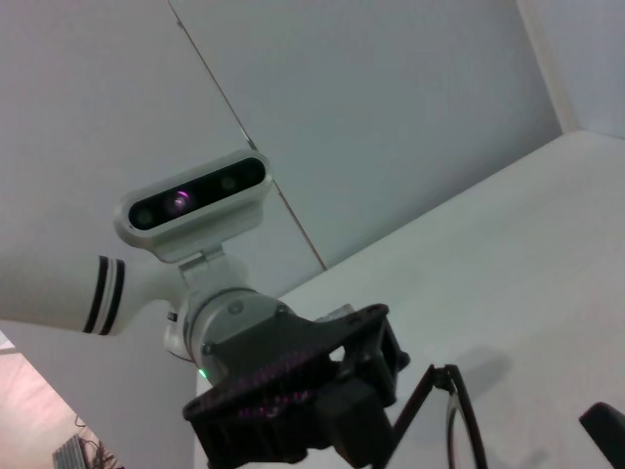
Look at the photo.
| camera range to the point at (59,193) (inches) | 27.3 |
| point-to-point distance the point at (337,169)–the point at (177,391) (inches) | 14.5 |
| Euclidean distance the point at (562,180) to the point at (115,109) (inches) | 21.2 |
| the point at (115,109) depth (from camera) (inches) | 26.6 |
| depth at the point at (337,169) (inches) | 30.0 |
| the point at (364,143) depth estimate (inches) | 29.9 |
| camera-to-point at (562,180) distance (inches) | 28.8 |
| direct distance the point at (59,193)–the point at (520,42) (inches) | 23.5 |
